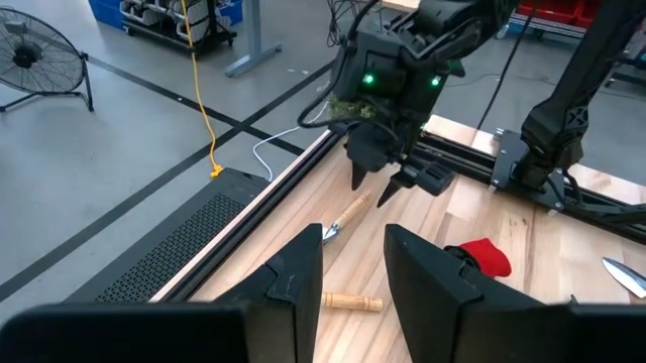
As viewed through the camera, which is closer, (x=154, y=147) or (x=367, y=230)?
(x=367, y=230)

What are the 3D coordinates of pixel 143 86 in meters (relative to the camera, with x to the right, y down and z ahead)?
(-1.354, -0.733, 2.415)

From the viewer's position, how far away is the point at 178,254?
2.127 ft

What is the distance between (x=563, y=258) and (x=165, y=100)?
8.062ft

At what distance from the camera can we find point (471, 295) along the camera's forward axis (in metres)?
0.060

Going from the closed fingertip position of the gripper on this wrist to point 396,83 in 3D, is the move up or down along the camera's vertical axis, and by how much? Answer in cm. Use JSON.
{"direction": "up", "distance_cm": 13.1}

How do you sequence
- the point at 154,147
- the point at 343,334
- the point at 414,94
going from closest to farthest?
the point at 414,94 → the point at 343,334 → the point at 154,147

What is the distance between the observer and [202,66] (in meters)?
2.707

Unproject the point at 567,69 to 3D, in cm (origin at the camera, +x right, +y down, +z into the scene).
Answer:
(35.7, -17.0, 47.6)

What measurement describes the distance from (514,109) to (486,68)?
752mm

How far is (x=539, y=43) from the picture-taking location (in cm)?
371.2

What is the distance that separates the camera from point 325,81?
2.703 metres

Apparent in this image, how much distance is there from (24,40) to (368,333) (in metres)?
2.565

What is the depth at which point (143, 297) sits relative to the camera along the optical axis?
581 mm

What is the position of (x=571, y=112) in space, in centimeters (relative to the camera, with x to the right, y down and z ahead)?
(37.5, -11.0, 49.2)

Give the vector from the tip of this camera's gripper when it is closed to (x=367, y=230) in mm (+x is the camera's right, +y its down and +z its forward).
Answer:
(57, 54, 414)

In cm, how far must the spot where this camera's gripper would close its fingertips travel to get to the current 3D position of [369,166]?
28.6

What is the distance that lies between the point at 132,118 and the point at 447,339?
8.100 ft

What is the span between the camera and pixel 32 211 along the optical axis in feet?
5.010

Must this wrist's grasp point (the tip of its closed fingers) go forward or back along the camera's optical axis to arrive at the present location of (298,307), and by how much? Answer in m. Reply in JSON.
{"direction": "back", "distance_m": 0.044}

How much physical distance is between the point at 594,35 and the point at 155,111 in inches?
92.13

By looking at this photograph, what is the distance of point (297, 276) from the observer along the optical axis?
70 mm

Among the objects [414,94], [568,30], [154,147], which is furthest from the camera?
[568,30]

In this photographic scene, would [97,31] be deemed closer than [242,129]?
No

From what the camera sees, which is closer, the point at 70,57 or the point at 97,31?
the point at 70,57

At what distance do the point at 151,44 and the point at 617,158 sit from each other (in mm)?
3797

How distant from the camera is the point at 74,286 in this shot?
1.279 meters
